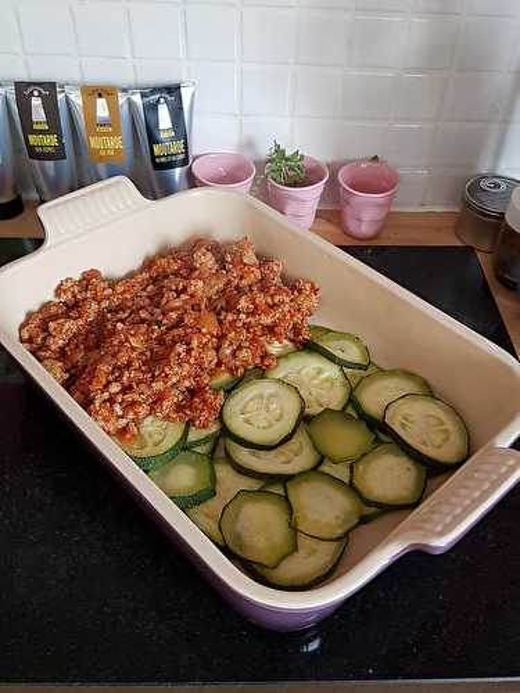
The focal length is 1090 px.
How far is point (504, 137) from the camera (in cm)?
94.8
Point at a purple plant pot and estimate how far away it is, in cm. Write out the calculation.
Position in the image: (300, 194)
Opposite edges: (284, 214), (323, 164)
Size in the image = sqrt((323 - 284)^2 + (214 - 164)^2) = 63 px
Actual size ≈ 5.4 cm
Depth = focal length * actual size / size in the image = 1090 * 5.4 / 63 = 93.4 cm
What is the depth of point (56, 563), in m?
0.727
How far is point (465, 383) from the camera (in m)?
0.777
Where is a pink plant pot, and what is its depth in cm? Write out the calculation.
Position in the image: (366, 197)
Opposite edges: (358, 237), (373, 162)
Size in the image = sqrt((373 - 358)^2 + (237 - 162)^2) = 76 px
Actual size ≈ 6.7 cm
Depth = focal length * actual size / size in the image = 1090 * 6.7 / 76 = 96.1 cm
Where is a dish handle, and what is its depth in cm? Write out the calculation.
Position in the image: (89, 208)
Opposite edges: (43, 226), (137, 190)
Size in the image = sqrt((137 - 43)^2 + (226 - 190)^2) = 101 px
Actual size ≈ 7.9 cm
Depth = focal length * actual size / size in the image = 1090 * 7.9 / 101 = 85.3 cm
